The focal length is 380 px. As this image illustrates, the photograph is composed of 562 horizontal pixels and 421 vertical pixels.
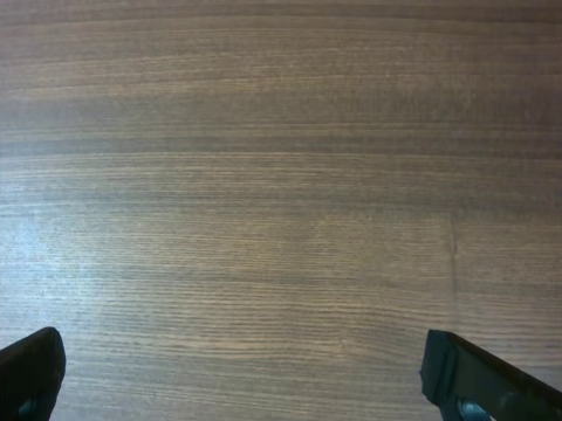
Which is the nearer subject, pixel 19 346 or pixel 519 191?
pixel 19 346

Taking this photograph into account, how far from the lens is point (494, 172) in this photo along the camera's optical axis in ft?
0.951

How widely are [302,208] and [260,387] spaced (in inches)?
4.96

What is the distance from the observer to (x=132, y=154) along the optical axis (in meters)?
0.296

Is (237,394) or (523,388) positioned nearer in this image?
(523,388)

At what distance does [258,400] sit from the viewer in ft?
0.806

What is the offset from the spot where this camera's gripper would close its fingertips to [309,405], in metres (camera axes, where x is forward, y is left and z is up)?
(0.151, -0.026, -0.090)

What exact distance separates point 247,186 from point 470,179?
16.3 cm

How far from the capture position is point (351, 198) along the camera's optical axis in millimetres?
285

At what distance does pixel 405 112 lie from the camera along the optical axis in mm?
304

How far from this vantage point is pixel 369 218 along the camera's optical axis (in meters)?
0.280

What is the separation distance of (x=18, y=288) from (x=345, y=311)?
0.240 meters

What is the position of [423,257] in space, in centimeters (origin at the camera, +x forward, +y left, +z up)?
(27.2, -9.8, -3.3)

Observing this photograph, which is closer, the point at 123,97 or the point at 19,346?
the point at 19,346

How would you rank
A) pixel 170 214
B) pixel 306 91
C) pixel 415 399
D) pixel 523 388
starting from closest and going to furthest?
1. pixel 523 388
2. pixel 415 399
3. pixel 170 214
4. pixel 306 91

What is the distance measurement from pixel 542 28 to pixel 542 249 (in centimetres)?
18.6

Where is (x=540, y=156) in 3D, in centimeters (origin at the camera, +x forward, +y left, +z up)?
(29.3, -18.9, 4.0)

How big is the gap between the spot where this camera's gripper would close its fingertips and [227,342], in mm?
173

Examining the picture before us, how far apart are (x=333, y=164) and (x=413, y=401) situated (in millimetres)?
169

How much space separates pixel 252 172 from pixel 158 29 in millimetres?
164

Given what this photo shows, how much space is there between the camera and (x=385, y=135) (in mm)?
299

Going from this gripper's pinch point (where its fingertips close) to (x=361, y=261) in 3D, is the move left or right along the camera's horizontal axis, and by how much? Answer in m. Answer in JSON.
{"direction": "right", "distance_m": 0.064}

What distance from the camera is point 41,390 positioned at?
0.080 meters

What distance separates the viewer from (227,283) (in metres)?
0.267

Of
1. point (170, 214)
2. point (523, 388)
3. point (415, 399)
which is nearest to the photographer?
point (523, 388)

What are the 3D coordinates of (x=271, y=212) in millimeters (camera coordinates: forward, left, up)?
(282, 8, -1)

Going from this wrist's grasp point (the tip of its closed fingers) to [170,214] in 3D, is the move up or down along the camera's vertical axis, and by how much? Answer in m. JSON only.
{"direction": "up", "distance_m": 0.032}
